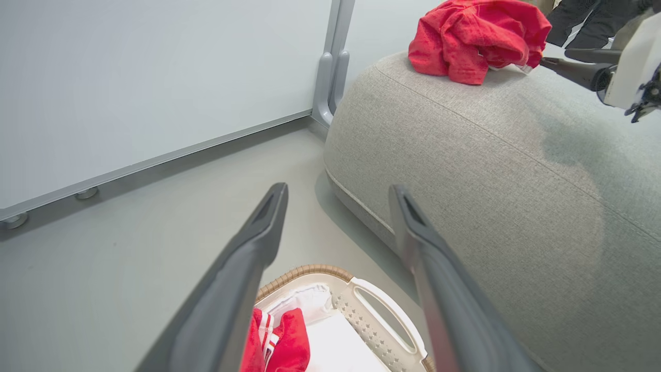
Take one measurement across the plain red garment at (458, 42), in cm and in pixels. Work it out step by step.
True span ≈ 17.1 cm
Edges: (411, 42), (545, 42)
Span in pixels = 545 - 411 = 134 px
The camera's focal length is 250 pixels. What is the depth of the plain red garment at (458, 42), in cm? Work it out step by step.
Depth = focal length × true span / span in pixels = 250 × 17.1 / 134 = 31.9 cm
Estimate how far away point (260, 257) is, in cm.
7.5
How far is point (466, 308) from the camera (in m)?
0.059
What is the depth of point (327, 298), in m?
0.339
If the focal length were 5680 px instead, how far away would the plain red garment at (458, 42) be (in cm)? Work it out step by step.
Depth = focal length × true span / span in pixels = 5680 × 17.1 / 134 = 724.8 cm
